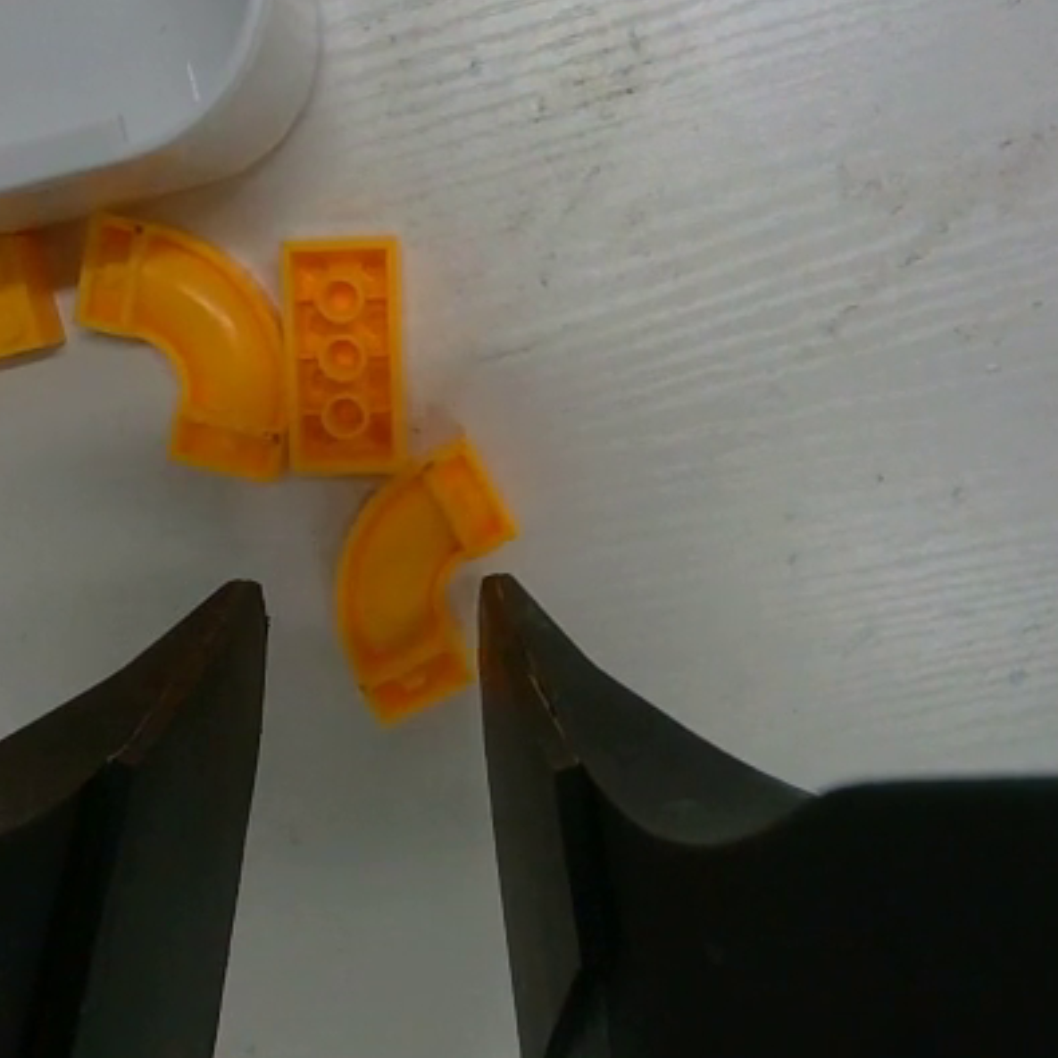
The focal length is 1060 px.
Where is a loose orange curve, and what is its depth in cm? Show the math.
Pixel: (408, 590)
Edge pixels: (374, 713), (461, 437)
Size in pixels = √((461 − 374)² + (713 − 437)²) = 289 px
Physical size ≈ 4.5 cm
Depth = focal length × physical size ÷ size in pixels = 1060 × 4.5 ÷ 289 = 16.5 cm
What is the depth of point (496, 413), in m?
0.155
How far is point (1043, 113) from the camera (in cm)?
14.4
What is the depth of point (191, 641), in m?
0.117
